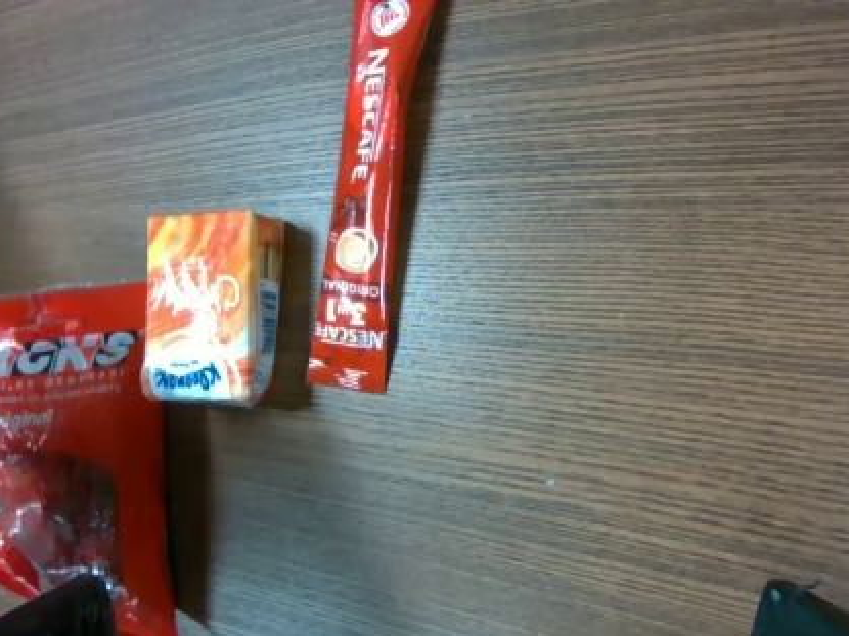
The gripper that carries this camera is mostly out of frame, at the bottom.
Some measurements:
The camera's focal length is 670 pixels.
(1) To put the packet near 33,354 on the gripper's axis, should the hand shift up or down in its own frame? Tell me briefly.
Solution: It's down in the gripper's frame.
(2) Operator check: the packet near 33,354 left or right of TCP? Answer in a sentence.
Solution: In the photo, the packet near 33,354 is found to the left of the gripper.
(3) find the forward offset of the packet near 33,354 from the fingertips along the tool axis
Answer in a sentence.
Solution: The approach depth from the fingertips to the packet near 33,354 is about 18 cm.
